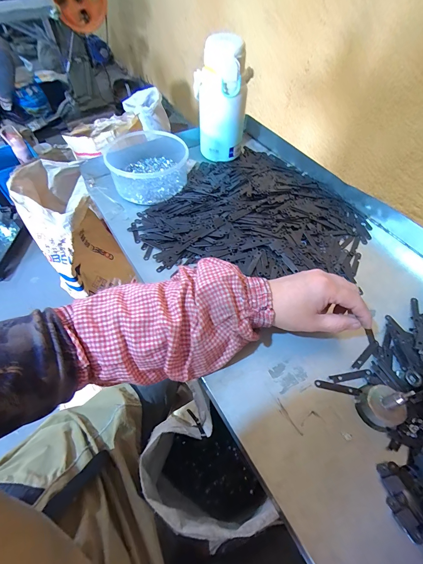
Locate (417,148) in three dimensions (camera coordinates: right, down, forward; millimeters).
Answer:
(766, -497, 999)

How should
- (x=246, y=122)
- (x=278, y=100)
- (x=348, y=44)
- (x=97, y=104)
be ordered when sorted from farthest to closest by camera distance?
(x=97, y=104) → (x=278, y=100) → (x=348, y=44) → (x=246, y=122)

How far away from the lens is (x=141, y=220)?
18.80 inches

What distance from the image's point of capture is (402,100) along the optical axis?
979 mm

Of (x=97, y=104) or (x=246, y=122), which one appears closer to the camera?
(x=246, y=122)

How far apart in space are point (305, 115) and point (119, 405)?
4.947ft

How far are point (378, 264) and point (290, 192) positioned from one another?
0.195m

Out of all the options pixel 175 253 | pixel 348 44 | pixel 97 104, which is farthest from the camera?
pixel 97 104

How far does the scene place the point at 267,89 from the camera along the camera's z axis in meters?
1.441

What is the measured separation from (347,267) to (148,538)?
1.591 ft

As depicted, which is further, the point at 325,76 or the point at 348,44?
the point at 325,76

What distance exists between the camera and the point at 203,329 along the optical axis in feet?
0.931

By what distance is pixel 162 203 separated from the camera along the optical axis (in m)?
0.499

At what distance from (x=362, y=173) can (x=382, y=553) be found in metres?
1.353

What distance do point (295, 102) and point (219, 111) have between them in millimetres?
1056

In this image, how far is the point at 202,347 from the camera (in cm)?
28.9

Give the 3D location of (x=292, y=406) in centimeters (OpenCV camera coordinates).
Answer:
(9.1, 13.9, 30.0)

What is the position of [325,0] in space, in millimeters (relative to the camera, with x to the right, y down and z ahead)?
(463, -1139, 1088)

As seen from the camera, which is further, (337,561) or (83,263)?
(83,263)

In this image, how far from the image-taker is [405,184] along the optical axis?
1.082 metres

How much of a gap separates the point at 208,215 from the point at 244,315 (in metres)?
0.234

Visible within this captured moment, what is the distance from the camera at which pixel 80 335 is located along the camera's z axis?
281mm

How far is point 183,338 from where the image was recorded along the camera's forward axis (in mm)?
297
